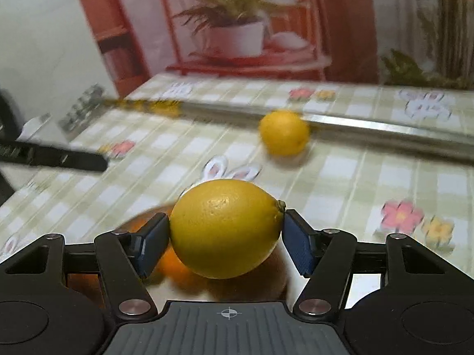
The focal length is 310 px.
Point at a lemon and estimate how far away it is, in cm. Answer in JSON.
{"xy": [224, 224], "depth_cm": 12.0}
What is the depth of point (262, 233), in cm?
12.4
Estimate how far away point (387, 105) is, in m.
0.390
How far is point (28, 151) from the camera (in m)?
0.179
